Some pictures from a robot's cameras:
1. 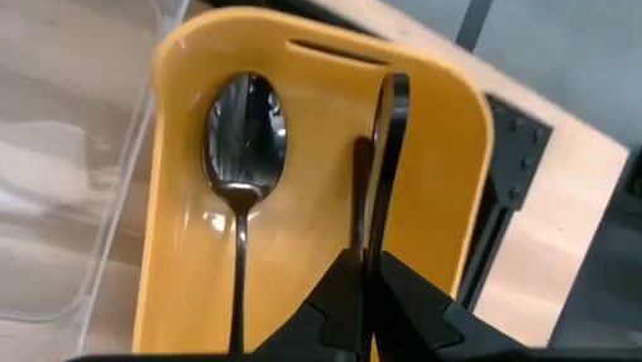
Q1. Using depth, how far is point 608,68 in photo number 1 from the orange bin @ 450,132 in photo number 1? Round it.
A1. In the real scene, point 608,68 in photo number 1 and the orange bin @ 450,132 in photo number 1 are separated by 164 cm, point to point.

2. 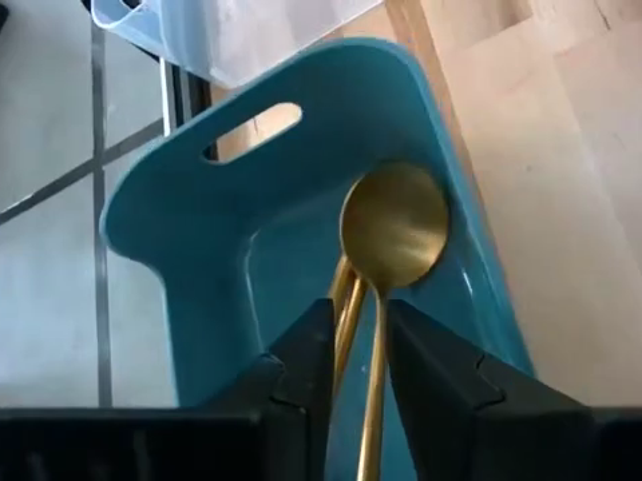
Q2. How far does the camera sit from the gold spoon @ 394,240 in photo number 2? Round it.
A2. The gold spoon @ 394,240 in photo number 2 has a depth from the camera of 18 cm.

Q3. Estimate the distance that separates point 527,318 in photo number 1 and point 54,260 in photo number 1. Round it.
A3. The 3D distance between point 527,318 in photo number 1 and point 54,260 in photo number 1 comes to 33 cm.

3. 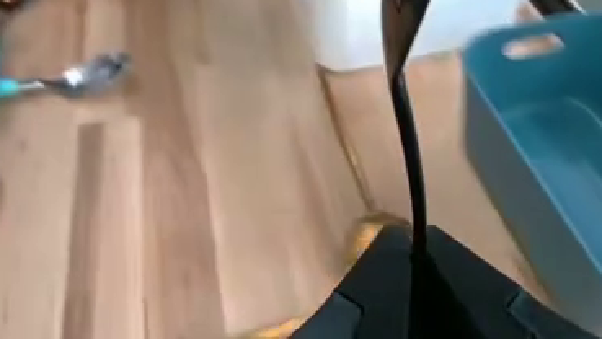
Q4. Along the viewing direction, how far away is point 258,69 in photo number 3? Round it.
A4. Point 258,69 in photo number 3 lies at roughly 44 cm from the camera.

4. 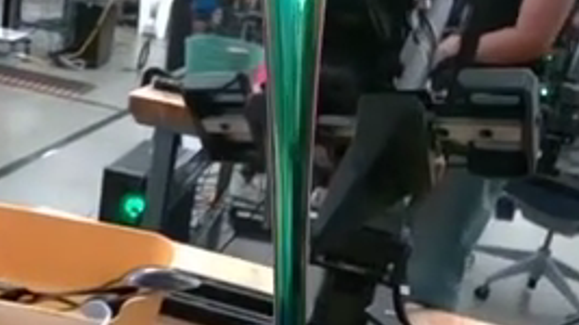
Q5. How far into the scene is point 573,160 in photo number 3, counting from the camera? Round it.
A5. The image puts point 573,160 in photo number 3 at a depth of 36 cm.

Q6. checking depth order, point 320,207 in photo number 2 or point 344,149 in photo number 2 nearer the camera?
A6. Between point 344,149 in photo number 2 and point 320,207 in photo number 2, the nearer to the camera turns out to be point 344,149 in photo number 2.

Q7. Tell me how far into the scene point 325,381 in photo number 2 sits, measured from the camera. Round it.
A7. The image puts point 325,381 in photo number 2 at a depth of 7 cm.

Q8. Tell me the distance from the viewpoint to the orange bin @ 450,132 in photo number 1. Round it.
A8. In camera coordinates, the orange bin @ 450,132 in photo number 1 has a depth of 19 cm.

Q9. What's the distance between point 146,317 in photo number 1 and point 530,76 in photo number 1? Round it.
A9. The distance from point 146,317 in photo number 1 to point 530,76 in photo number 1 is 145 cm.

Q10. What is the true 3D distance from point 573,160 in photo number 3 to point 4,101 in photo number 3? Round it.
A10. The distance of point 573,160 in photo number 3 from point 4,101 in photo number 3 is about 43 cm.

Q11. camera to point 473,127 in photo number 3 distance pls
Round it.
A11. The scene depth at point 473,127 in photo number 3 is 34 cm.

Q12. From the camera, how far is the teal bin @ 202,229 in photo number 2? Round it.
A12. The z-distance from the camera to the teal bin @ 202,229 in photo number 2 is 21 cm.

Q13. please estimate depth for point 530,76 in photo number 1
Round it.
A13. From the look of it, point 530,76 in photo number 1 is 134 cm from the camera.

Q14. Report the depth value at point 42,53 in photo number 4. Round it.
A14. From the lens, point 42,53 in photo number 4 is about 586 cm away.

